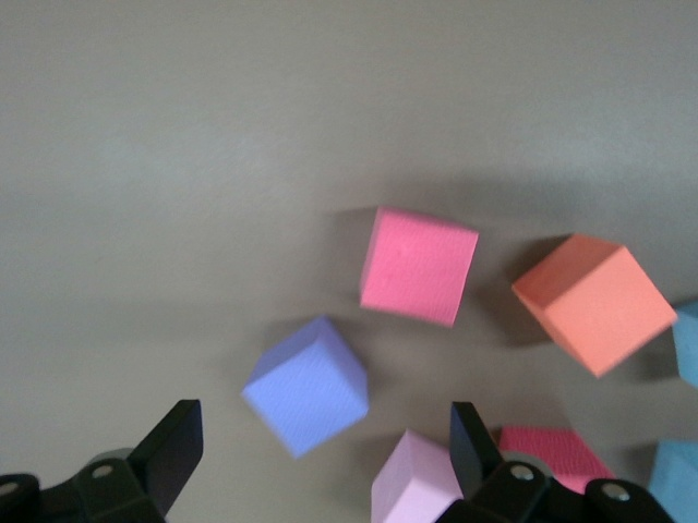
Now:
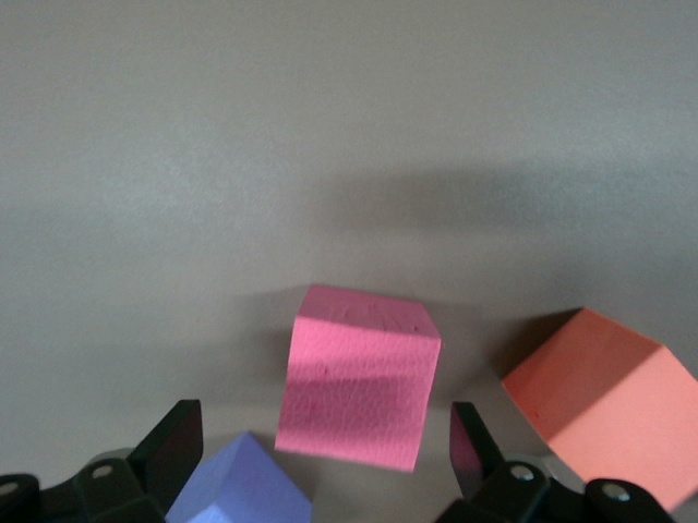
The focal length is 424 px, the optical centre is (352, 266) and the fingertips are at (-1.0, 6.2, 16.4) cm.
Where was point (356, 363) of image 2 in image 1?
[420, 247]
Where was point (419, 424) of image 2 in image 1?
[459, 292]
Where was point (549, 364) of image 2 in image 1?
[547, 269]
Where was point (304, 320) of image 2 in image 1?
[387, 217]
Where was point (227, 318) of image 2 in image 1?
[316, 227]
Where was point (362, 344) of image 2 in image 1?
[425, 235]
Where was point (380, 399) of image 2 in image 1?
[434, 273]
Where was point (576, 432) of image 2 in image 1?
[561, 304]
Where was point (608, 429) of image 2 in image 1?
[583, 303]
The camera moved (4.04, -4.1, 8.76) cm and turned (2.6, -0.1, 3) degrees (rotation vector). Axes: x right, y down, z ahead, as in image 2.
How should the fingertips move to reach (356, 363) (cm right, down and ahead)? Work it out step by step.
Same point in image 1: (420, 247)
Lens distortion: small
Without the rotation = (420, 247) rotated by (-2.6, 0.1, -3) degrees = (420, 263)
Shift in y = 263 − 363 = -100 px
Pixels from centre = 263 − 266 = -3 px
Depth = (focal length × move down − pixels from centre × move ahead) ÷ shift = (424 × (-4.1) − (-3) × 8.76) ÷ (-100) = (-1738.4 − (-26.28)) ÷ (-100) = -1712.12 ÷ (-100) = 17.1 cm
Right of the camera = (x − centre x) × depth ÷ focal length = (356 − 352) × 17.1 ÷ 424 = 0.2 cm
Down from the camera = (y − centre y) × depth ÷ focal length = (363 − 266) × 17.1 ÷ 424 = 3.9 cm
From the fingertips = (right, down, depth) − fingertips = (0.2, 3.9, 17.1) − (-1.0, 6.2, 16.4) = (1.2, -2.3, 0.7) cm
Between the fingers? no
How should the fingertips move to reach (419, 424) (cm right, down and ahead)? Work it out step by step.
Same point in image 1: (459, 292)
Lens distortion: small
Without the rotation = (459, 292) rotated by (-2.6, 0.1, -3) degrees = (462, 306)
Shift in y = 306 − 424 = -118 px
Pixels from centre = 306 − 266 = 40 px
Depth = (focal length × move down − pixels from centre × move ahead) ÷ shift = (424 × (-4.1) − 40 × 8.76) ÷ (-118) = (-1738.4 − 350.4) ÷ (-118) = -2088.8 ÷ (-118) = 17.7 cm
Right of the camera = (x − centre x) × depth ÷ focal length = (419 − 352) × 17.7 ÷ 424 = 2.8 cm
Down from the camera = (y − centre y) × depth ÷ focal length = (424 − 266) × 17.7 ÷ 424 = 6.6 cm
From the fingertips = (right, down, depth) − fingertips = (2.8, 6.6, 17.7) − (-1.0, 6.2, 16.4) = (3.8, 0.4, 1.3) cm
Between the fingers? maybe
